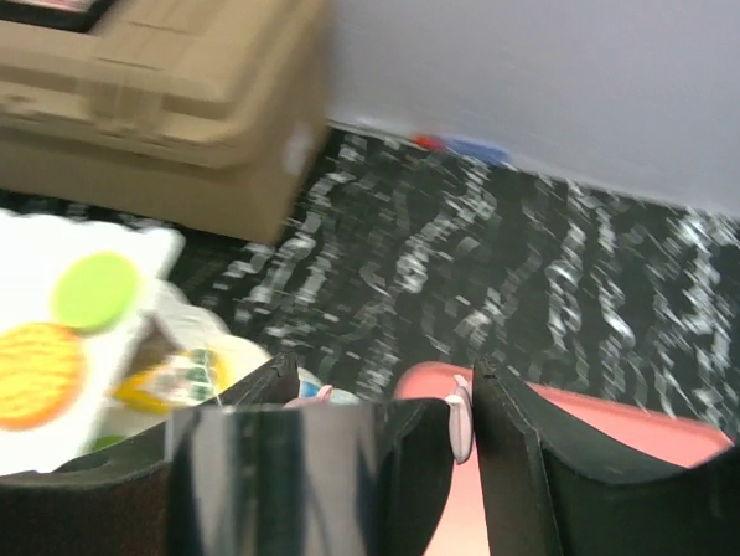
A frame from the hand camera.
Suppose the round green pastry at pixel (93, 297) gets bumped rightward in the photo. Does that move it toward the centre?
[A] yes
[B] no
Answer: [A] yes
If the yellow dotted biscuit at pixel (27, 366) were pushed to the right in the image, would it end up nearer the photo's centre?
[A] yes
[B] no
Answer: [A] yes
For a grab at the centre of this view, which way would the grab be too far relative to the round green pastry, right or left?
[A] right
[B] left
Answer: [A] right
